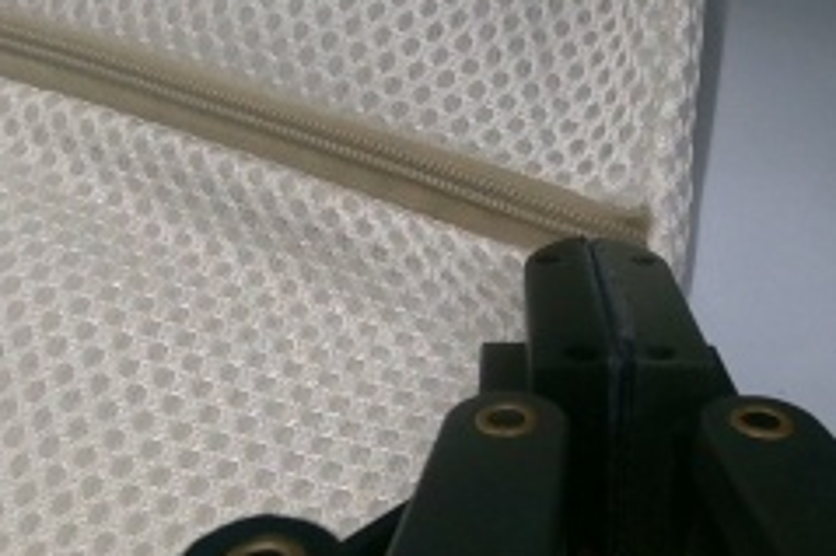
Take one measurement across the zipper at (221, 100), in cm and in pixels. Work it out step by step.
Actual size ≈ 1.2 cm
Opposite edges: (210, 139), (228, 79)
Apparent size = √((228 - 210)² + (139 - 79)²) = 63 px
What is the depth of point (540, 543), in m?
0.058
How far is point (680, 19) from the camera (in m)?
0.140
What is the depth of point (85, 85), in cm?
14.1
